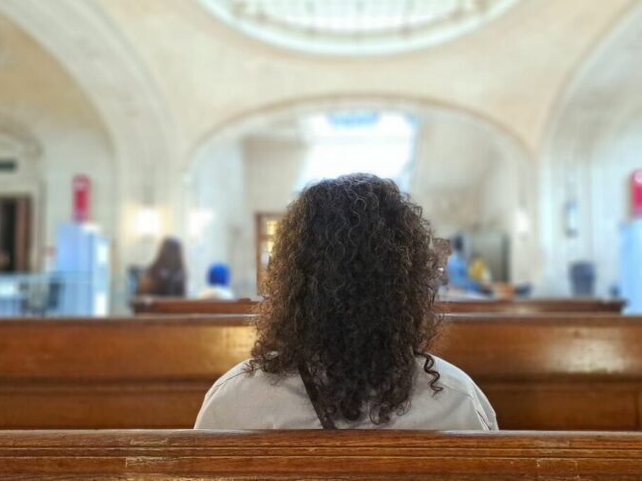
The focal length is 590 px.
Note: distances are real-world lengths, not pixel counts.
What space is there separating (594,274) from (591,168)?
209cm

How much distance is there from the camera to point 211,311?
9.80ft

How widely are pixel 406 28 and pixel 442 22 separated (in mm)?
553

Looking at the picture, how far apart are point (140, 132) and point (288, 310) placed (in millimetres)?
9787

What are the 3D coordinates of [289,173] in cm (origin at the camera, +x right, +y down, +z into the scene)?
(-89, -187, 1641)

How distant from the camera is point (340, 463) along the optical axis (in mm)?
747

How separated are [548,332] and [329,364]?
1.04m

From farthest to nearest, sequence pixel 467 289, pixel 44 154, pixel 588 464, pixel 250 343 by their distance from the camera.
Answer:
pixel 44 154, pixel 467 289, pixel 250 343, pixel 588 464

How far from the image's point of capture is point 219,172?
13.5 meters

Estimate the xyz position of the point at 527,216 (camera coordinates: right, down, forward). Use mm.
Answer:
(3630, -413, 10290)

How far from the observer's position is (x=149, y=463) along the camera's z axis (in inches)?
29.7

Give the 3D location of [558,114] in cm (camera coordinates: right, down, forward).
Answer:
(383, -203, 946)

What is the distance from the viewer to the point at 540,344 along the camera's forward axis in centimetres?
178

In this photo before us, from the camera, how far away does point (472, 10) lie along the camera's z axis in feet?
28.6

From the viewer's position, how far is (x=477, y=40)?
8.94 metres

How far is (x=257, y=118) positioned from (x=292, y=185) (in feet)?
20.8

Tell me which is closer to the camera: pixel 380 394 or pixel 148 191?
pixel 380 394

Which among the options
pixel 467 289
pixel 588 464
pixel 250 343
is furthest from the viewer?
pixel 467 289

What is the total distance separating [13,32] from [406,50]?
5.94 metres

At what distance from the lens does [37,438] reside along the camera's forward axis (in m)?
0.79

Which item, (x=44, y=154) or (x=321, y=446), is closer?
(x=321, y=446)

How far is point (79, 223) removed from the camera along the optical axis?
896 centimetres

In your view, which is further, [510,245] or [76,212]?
[510,245]
